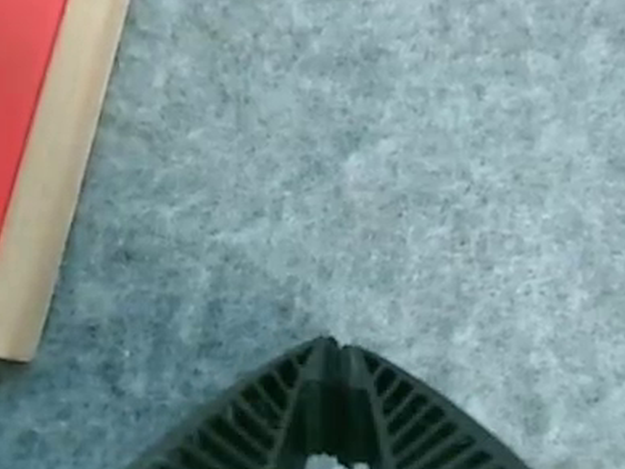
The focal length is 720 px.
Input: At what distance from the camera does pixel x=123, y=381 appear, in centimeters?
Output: Estimated at 15.1 cm.
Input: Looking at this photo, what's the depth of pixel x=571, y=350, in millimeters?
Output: That's 147 mm.
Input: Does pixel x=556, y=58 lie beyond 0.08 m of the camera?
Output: yep
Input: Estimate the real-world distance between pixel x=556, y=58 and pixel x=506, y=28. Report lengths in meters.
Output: About 0.014 m apart.
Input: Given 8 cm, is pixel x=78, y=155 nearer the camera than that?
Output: nope
